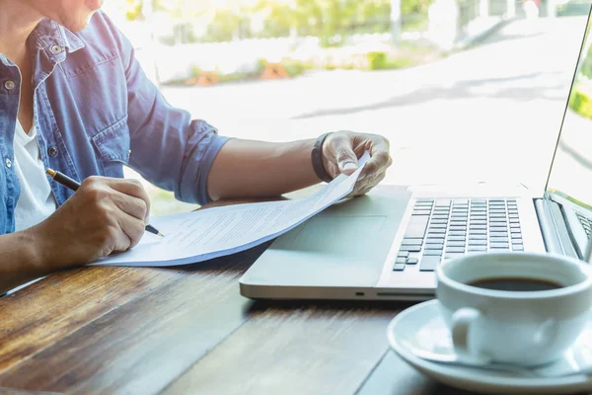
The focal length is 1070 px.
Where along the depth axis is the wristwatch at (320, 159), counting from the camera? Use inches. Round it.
50 inches, roughly.
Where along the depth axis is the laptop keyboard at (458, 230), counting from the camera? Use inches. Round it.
39 inches, roughly.
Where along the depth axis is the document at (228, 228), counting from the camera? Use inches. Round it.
43 inches, roughly.
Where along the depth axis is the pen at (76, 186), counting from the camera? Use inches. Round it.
44 inches, roughly.
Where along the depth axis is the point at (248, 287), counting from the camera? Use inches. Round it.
35 inches, roughly.
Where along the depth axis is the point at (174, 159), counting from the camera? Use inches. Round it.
54 inches, roughly.
